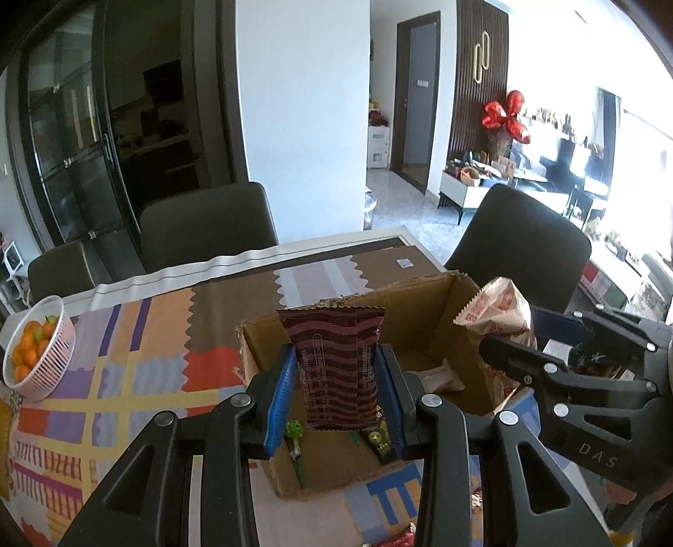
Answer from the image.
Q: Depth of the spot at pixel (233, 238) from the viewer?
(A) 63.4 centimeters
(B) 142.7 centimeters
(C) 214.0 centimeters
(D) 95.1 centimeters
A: (A) 63.4 centimeters
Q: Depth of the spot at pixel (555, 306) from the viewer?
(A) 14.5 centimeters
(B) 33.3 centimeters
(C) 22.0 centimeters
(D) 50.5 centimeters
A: (D) 50.5 centimeters
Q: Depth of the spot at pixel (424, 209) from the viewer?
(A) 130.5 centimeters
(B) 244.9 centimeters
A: (B) 244.9 centimeters
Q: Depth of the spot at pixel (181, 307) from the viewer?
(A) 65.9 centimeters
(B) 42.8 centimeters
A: (B) 42.8 centimeters
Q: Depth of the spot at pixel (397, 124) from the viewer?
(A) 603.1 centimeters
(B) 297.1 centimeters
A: (B) 297.1 centimeters
